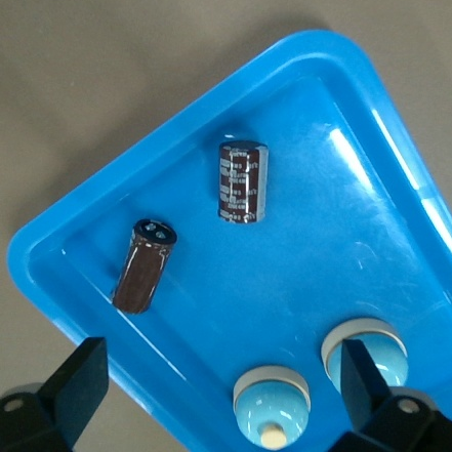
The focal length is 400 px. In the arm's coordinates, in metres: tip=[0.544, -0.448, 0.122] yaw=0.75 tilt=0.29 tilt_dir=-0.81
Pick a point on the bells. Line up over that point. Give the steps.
Bells: pixel (272, 406)
Spot straight below the gripper: (233, 235)
Offset right in the image ~ 0.026 m
Offset up in the image ~ -0.134 m
Image right, in the arm's axes = (cos(yaw), sin(yaw)) = (cos(0.75), sin(0.75)) = (0.732, 0.682)
Image up, in the arm's axes = (-sin(yaw), cos(yaw)) = (-0.682, 0.732)
Move = offset right * image right + offset up * image up = 0.026 * (0.732, 0.682) + (-0.134) * (-0.682, 0.732) = (0.110, -0.080) m
Target = tip + move = (0.544, -0.448) + (0.110, -0.080) = (0.654, -0.528) m
Distance to move = sqrt(0.110**2 + (-0.080)**2) = 0.136 m
Lined up before moving (within 0.02 m)? 0.136 >= 0.02, so no
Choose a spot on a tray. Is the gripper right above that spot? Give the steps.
Tray: pixel (328, 227)
Spot straight below the gripper: (233, 235)
Offset right in the image ~ 0.066 m
Offset up in the image ~ 0.006 m
Image right, in the arm's axes = (cos(yaw), sin(yaw)) = (cos(0.75), sin(0.75)) = (0.732, 0.682)
Image up, in the arm's axes = (-sin(yaw), cos(yaw)) = (-0.682, 0.732)
Move = offset right * image right + offset up * image up = 0.066 * (0.732, 0.682) + 0.006 * (-0.682, 0.732) = (0.044, 0.049) m
Target = tip + move = (0.544, -0.448) + (0.044, 0.049) = (0.588, -0.399) m
Distance to move = sqrt(0.044**2 + 0.049**2) = 0.066 m
Lined up (within 0.02 m)? 0.066 >= 0.02, so no
